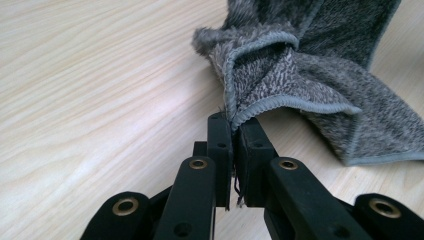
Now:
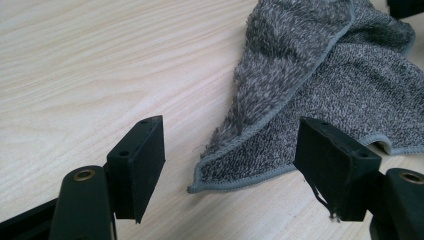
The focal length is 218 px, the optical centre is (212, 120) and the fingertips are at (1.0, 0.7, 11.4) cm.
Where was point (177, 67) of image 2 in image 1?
[120, 118]
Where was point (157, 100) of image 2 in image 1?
[97, 163]
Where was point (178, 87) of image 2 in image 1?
[121, 143]
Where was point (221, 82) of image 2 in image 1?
[170, 129]
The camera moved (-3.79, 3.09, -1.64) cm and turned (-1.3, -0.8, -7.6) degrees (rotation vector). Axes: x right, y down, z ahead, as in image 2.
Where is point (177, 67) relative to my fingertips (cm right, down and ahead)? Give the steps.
In image 1: (120, 118)
Lens distortion: small
Corrected for the turn = (120, 118) rotated by (1.3, 0.8, 7.6) degrees = (125, 101)
Shift in x = 125 - 177 = -52 px
Pixels from centre = 125 - 212 = -87 px
Depth = (focal length * move right - pixels from centre * move ahead) / shift = (218 * (-3.79) - (-87) * (-1.64)) / (-52) = (-826.22 - 142.68) / (-52) = -968.9 / (-52) = 18.6 cm
Right of the camera = (x - centre x) * depth / focal length = (177 - 212) * 18.6 / 218 = -3.0 cm
Down from the camera = (y - centre y) * depth / focal length = (67 - 120) * 18.6 / 218 = -4.5 cm
From the fingertips = (right, down, depth) - fingertips = (-3.0, -4.5, 18.6) - (1.0, 0.7, 11.4) = (-4.0, -5.2, 7.2) cm
Between the fingers? no
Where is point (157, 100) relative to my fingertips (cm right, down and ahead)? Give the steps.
In image 1: (97, 163)
Lens distortion: small
Corrected for the turn = (97, 163) rotated by (1.3, 0.8, 7.6) degrees = (97, 142)
Shift in x = 97 - 157 = -60 px
Pixels from centre = 97 - 212 = -115 px
Depth = (focal length * move right - pixels from centre * move ahead) / shift = (218 * (-3.79) - (-115) * (-1.64)) / (-60) = (-826.22 - 188.6) / (-60) = -1014.82 / (-60) = 16.9 cm
Right of the camera = (x - centre x) * depth / focal length = (157 - 212) * 16.9 / 218 = -4.3 cm
Down from the camera = (y - centre y) * depth / focal length = (100 - 120) * 16.9 / 218 = -1.6 cm
From the fingertips = (right, down, depth) - fingertips = (-4.3, -1.6, 16.9) - (1.0, 0.7, 11.4) = (-5.3, -2.3, 5.5) cm
Between the fingers? no
